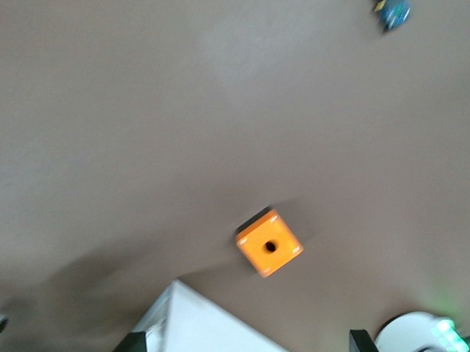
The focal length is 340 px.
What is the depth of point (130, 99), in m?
0.513
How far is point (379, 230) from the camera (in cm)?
63.6
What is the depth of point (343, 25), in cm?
52.5
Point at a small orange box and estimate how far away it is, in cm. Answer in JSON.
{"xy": [265, 239], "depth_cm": 54.2}
